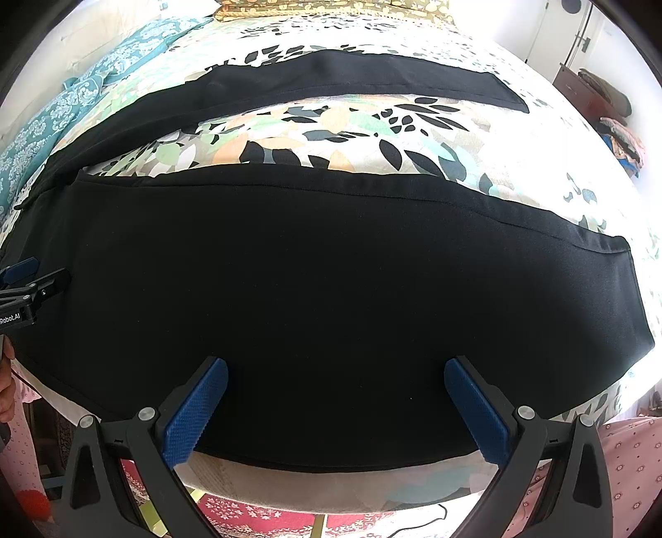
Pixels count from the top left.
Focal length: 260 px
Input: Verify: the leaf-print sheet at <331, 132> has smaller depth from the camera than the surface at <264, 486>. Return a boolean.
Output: False
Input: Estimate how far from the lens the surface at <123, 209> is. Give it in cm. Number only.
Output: 14.8
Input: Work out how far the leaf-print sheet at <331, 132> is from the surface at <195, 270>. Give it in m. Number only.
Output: 0.153
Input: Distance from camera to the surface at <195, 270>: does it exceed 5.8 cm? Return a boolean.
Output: True
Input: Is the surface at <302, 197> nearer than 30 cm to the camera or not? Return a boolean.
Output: True
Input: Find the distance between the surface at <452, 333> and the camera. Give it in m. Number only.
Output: 0.120
